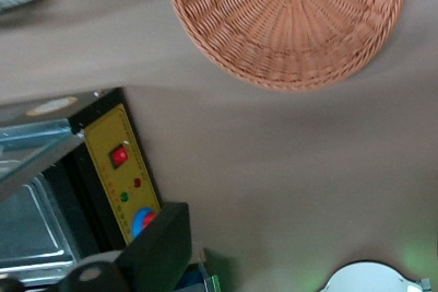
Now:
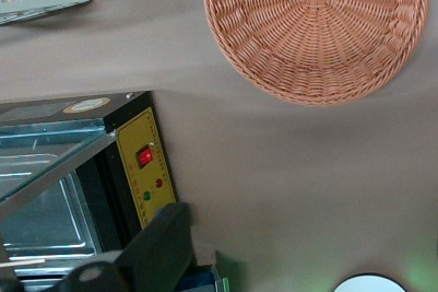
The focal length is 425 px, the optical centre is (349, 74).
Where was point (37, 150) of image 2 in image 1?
[2, 157]
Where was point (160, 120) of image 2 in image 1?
[133, 117]
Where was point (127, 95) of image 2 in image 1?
[95, 93]
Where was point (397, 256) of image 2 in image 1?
[391, 241]
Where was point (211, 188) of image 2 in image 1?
[194, 184]
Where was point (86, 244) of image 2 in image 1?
[64, 251]
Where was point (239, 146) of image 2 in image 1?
[220, 138]
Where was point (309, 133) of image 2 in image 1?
[292, 121]
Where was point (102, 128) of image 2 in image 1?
[67, 129]
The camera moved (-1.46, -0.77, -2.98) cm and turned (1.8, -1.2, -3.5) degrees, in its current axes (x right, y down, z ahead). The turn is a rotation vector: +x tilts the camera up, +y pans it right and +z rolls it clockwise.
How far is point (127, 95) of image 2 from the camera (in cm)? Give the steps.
Match in image 1: (95, 93)
Lens distortion: small
Without the rotation = (95, 93) rotated by (-1.8, 1.2, 3.5) degrees = (106, 91)
Disparity in x = 106 - 127 = -21 px
Pixels from centre = 106 - 349 = -243 px
Depth = (focal length × move right - pixels from centre × move ahead) / disparity = (425 × (-1.46) - (-243) × (-2.98)) / (-21) = (-620.5 - 724.14) / (-21) = -1344.64 / (-21) = 64.0 cm
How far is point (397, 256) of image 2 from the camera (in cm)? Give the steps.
Match in image 1: (391, 241)
Lens distortion: small
Without the rotation = (391, 241) rotated by (-1.8, 1.2, 3.5) degrees = (390, 260)
Disparity in x = 390 - 397 = -7 px, too small to triangulate
Depth by eye ≈ 71.3 cm
